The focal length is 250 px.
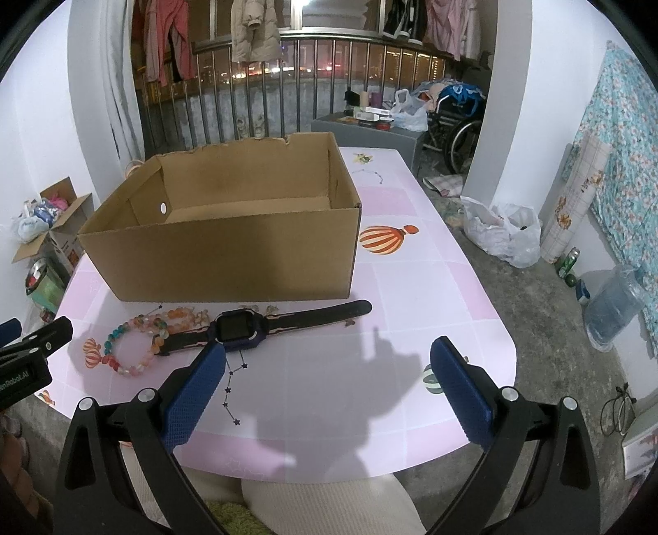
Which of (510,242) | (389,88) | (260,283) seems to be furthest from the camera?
(389,88)

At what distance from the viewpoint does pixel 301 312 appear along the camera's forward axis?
0.241 m

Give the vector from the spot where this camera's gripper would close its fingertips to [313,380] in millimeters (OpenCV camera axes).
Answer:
(-13, 54, 70)

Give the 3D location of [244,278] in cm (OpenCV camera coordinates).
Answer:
(-7.9, 0.5, 23.4)

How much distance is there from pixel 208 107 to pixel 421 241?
2.382 meters

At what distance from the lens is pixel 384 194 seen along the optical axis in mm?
413

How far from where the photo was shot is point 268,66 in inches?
61.76

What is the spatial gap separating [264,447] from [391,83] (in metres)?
2.441

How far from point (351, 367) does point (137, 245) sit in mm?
230

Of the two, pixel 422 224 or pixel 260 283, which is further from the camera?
pixel 422 224

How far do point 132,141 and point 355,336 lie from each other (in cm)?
154.8

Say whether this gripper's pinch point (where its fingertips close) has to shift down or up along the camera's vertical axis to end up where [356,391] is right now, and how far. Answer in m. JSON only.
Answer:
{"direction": "down", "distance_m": 0.062}

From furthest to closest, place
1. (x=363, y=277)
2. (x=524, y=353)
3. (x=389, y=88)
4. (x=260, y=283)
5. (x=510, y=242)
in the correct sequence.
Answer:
(x=389, y=88) → (x=510, y=242) → (x=524, y=353) → (x=363, y=277) → (x=260, y=283)

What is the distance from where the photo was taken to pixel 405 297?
263 mm

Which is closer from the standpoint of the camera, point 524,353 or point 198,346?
point 198,346

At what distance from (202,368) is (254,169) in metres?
0.349

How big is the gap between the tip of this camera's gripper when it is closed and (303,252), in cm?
10.5

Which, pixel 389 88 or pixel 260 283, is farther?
pixel 389 88

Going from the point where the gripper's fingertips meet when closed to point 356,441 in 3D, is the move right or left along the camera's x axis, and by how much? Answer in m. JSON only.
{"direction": "right", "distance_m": 0.022}

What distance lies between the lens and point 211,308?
0.245 metres

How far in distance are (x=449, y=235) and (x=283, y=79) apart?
2169 millimetres

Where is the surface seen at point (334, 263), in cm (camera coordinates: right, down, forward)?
(0.7, -0.9, 22.6)

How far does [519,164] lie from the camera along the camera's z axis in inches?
34.69

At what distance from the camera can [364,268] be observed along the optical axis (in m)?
0.291

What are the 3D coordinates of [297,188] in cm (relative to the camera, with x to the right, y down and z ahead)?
(-4.7, -13.6, 39.0)

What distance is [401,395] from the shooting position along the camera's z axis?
0.624ft

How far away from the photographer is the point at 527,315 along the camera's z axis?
0.809 metres
